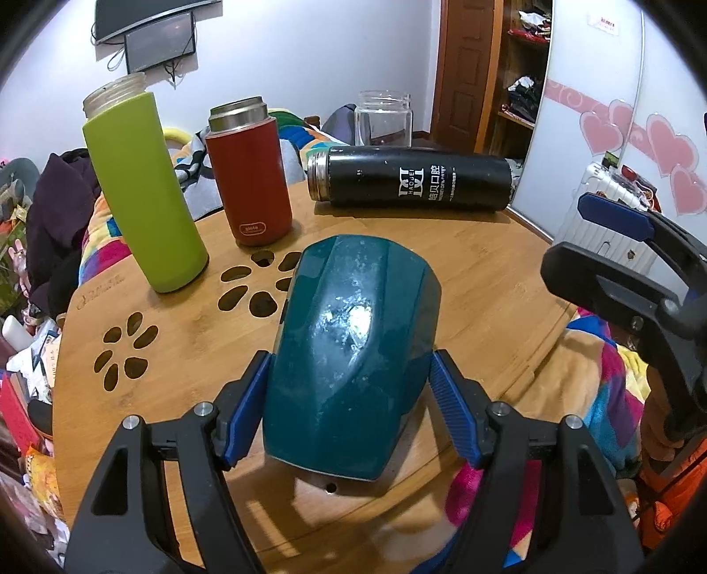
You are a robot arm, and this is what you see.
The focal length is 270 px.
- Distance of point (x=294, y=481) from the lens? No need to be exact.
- About 10 centimetres.
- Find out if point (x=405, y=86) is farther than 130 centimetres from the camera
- Yes.
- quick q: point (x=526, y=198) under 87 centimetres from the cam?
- No.
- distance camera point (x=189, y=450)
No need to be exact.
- About 5 centimetres.
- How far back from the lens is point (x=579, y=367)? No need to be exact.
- About 16 centimetres.
